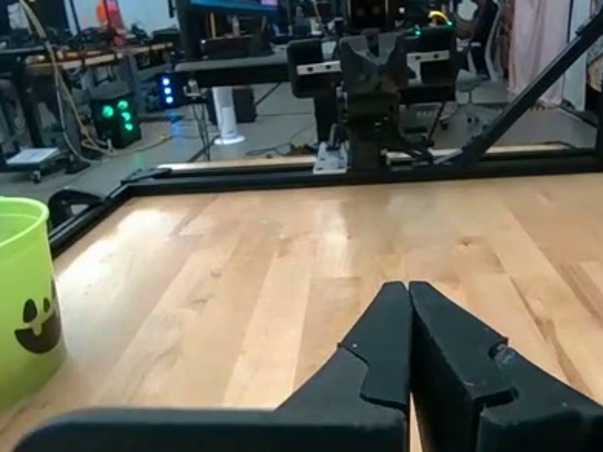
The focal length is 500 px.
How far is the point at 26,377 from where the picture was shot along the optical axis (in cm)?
37.6

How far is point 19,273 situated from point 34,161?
176.47 inches

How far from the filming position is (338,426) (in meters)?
0.035

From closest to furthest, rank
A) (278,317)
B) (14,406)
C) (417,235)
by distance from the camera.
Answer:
(14,406) < (278,317) < (417,235)

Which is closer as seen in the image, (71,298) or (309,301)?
(309,301)

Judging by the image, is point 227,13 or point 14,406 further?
point 227,13

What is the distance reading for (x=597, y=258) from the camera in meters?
0.465

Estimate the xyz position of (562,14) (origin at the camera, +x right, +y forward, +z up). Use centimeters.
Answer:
(245.6, 443.8, 199.9)

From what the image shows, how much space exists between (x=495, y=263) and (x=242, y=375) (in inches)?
10.63

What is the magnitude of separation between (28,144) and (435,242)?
515.7cm

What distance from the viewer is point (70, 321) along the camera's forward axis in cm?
47.0

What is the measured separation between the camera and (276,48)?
1.480 metres

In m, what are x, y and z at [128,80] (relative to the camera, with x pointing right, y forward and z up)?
(-1.785, 5.463, 1.517)

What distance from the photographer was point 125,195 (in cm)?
78.4

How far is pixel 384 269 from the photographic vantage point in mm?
496

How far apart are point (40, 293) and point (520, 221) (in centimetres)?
48.7

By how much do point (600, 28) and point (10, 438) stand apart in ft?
2.522

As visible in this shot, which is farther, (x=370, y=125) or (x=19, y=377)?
(x=370, y=125)

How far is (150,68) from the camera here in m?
5.868

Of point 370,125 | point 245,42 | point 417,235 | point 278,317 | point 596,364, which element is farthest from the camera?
point 245,42

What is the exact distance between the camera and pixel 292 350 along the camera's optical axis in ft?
1.275

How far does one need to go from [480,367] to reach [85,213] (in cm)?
70.6

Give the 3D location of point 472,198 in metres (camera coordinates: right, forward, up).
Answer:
(0.231, 0.651, 0.037)
